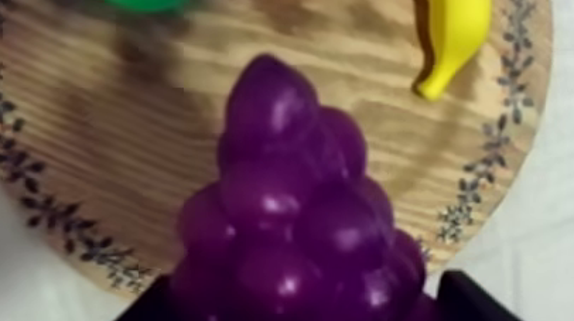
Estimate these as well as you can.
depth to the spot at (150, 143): 278 mm
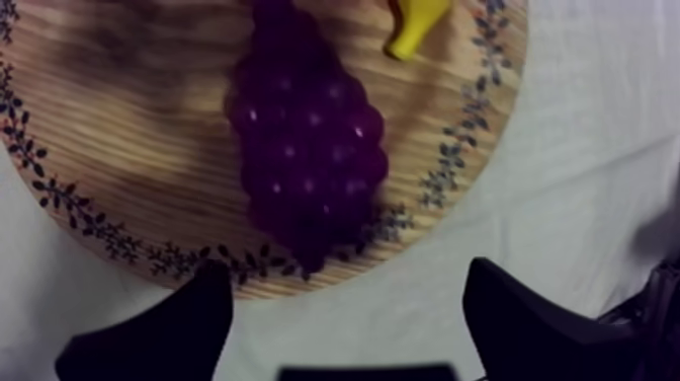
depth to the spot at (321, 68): 151 mm
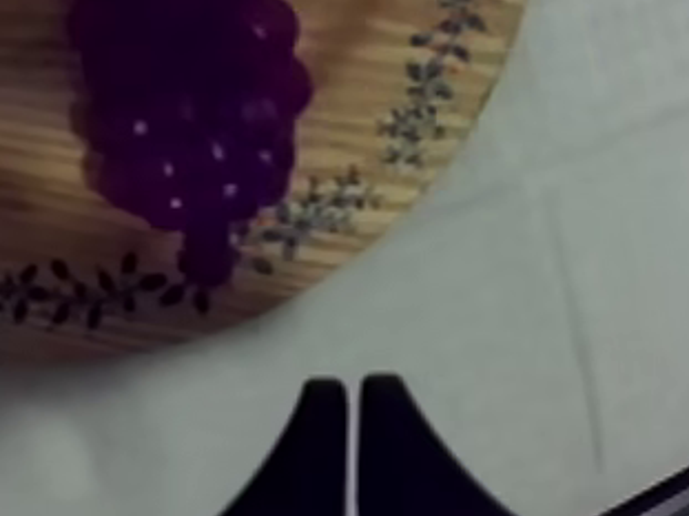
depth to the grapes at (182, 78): 228 mm
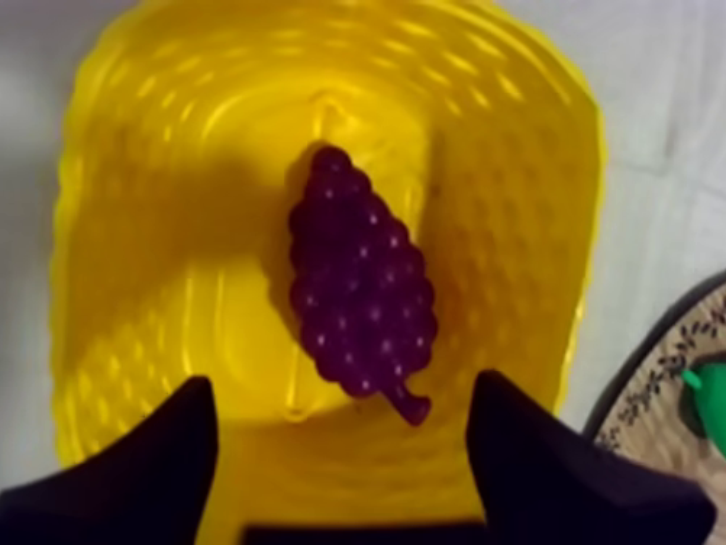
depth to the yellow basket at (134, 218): 232 mm
